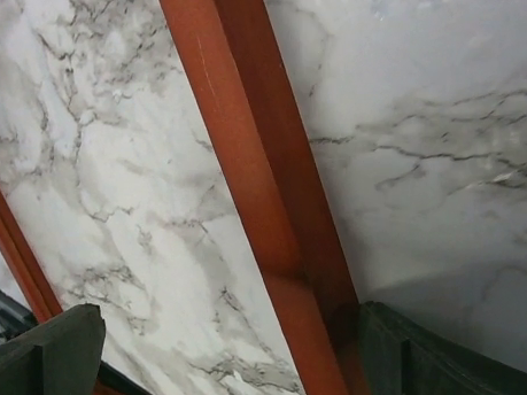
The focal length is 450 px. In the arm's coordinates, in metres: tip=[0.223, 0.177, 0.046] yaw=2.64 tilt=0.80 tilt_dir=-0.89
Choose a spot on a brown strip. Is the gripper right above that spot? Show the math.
Brown strip: at (219, 26)
Going straight down, the gripper lands at: (265, 287)
Offset right in the picture: about -0.017 m
Offset up in the picture: about 0.082 m
Picture right, in the arm's axes = (cos(yaw), sin(yaw)) = (cos(2.64), sin(2.64)) = (-0.877, 0.481)
Picture up, in the arm's axes = (-sin(yaw), cos(yaw)) = (-0.481, -0.877)
Move = offset right * picture right + offset up * picture up = -0.017 * (-0.877, 0.481) + 0.082 * (-0.481, -0.877) = (-0.025, -0.080) m
New position = tip + move = (0.223, 0.177) + (-0.025, -0.080) = (0.198, 0.097) m
Length of the move = sqrt((-0.025)^2 + (-0.080)^2) = 0.084 m
Lined up (within 0.02 m)? 0.084 >= 0.02, so no
